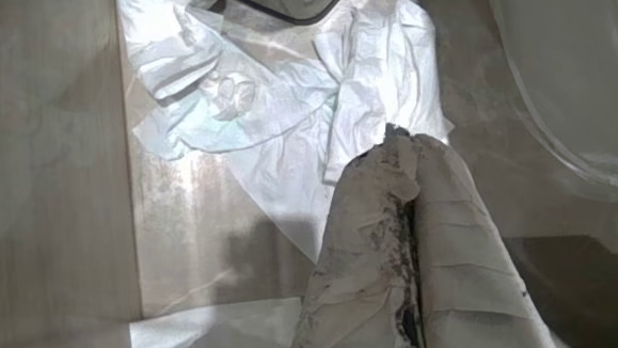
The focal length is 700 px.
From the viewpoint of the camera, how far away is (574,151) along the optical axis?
0.600m

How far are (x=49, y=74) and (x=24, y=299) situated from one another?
159mm

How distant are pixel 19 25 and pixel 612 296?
500 mm

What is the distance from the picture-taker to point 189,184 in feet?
2.020

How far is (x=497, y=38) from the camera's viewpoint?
0.607 metres

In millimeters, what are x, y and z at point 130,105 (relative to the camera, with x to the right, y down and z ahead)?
(-155, -59, 617)

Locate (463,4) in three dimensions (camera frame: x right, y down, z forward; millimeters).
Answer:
(135, -146, 607)

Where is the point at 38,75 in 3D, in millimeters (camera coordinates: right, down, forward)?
(-177, -64, 465)

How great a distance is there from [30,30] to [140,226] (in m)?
0.208

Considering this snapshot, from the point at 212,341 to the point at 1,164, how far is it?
0.228 metres

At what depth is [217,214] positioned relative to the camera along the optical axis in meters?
0.615

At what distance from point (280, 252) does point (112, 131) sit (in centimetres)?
17.6

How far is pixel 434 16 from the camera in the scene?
0.609 metres

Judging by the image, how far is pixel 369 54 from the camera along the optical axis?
603 mm

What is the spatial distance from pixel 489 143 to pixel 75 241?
0.351 meters

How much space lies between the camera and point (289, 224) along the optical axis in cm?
61.1

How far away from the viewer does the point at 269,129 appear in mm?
608

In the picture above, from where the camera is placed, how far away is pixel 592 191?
596mm
